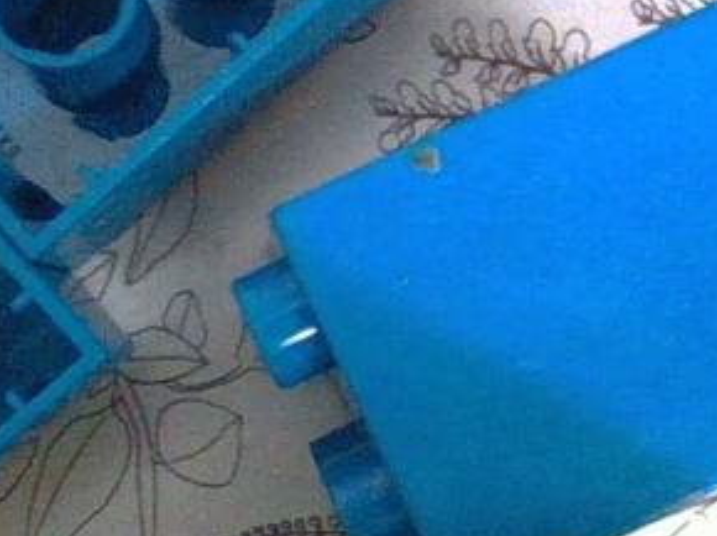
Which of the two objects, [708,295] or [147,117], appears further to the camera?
[147,117]

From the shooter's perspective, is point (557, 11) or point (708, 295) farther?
point (557, 11)

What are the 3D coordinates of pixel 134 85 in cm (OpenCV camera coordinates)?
(-2.1, -1.7, 9.1)

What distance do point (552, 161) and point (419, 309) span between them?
1.4cm

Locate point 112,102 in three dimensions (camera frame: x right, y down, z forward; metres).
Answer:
(-0.024, -0.016, 0.092)

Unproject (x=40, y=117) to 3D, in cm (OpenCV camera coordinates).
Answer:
(-3.2, -1.5, 9.6)

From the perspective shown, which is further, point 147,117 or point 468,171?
point 147,117

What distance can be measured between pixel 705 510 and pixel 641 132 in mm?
49

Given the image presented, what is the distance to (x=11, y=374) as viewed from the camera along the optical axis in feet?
0.293

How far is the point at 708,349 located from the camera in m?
0.070

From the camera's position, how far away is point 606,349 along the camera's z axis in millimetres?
69

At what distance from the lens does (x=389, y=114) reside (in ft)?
0.329

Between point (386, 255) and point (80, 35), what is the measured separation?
44 mm

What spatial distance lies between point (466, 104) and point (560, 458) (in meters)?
0.045

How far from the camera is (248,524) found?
0.097 m

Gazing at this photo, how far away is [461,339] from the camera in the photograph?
0.068 m

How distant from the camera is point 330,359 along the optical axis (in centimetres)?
7.0

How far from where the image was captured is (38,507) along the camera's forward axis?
0.094 m

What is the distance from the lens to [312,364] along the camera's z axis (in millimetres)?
70
